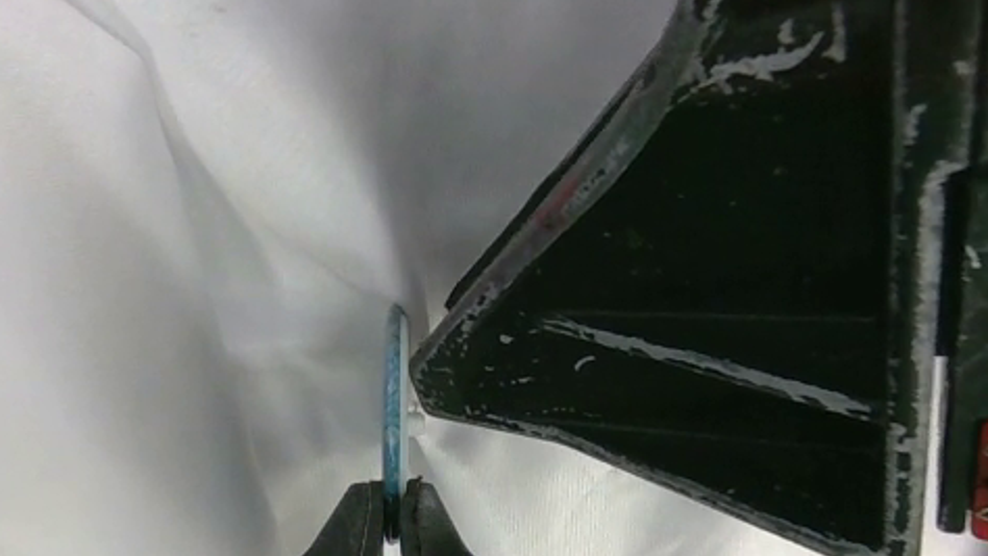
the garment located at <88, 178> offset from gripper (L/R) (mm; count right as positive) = -51
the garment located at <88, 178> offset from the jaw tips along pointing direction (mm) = 32
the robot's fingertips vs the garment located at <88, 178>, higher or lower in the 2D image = lower
